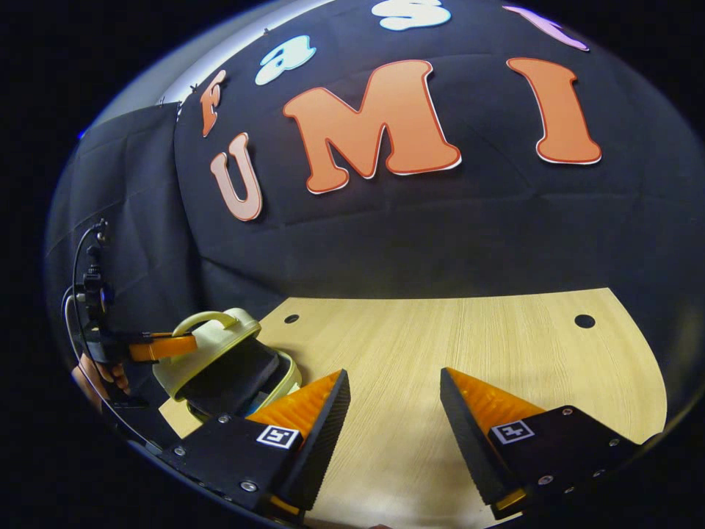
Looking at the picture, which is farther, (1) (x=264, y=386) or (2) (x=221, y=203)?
(2) (x=221, y=203)

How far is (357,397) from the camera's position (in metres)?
0.383

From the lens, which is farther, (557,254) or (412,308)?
(412,308)

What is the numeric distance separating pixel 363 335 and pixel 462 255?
319mm

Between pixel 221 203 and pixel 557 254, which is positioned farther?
pixel 221 203

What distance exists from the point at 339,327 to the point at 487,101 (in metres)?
0.682

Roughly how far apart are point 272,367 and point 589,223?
28.57 inches

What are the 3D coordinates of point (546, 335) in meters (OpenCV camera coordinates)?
(0.394, 0.168, 0.344)

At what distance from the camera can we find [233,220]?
0.710 meters

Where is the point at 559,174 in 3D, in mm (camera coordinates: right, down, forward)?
(374, -201, 283)

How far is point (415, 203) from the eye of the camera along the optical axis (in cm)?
45.6

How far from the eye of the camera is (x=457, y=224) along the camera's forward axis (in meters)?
0.446

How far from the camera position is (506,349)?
1.198 ft

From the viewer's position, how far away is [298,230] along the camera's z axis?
2.058 feet

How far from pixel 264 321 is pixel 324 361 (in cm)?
34.9

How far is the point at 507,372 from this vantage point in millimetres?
315

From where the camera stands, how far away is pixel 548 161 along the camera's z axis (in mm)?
281

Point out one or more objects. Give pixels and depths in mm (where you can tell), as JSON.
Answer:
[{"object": "table", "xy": [444, 346], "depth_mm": 438}, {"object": "suitcase", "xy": [228, 359]}, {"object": "skin care product", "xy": [252, 406]}, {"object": "handle", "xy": [205, 317]}]
